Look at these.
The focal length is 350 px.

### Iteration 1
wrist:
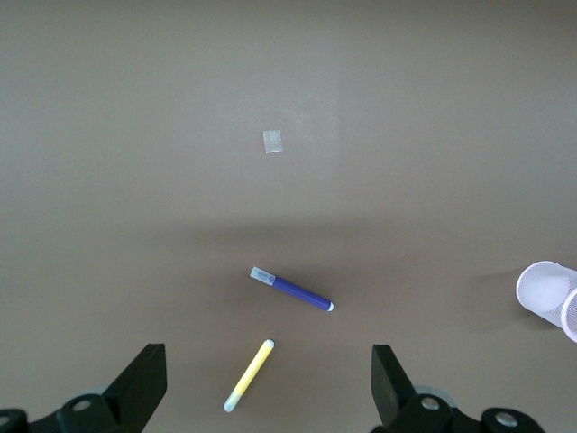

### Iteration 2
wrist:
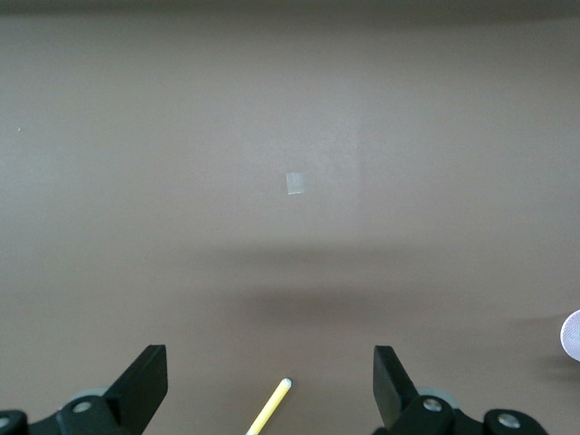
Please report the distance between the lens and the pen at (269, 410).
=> ~0.524 m
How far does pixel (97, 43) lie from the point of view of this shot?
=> ~0.512 m
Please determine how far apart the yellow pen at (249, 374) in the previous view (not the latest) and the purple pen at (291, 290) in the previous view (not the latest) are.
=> ~0.147 m
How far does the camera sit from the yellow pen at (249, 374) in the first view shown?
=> ~0.526 m
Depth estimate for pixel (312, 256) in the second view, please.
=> ~0.515 m
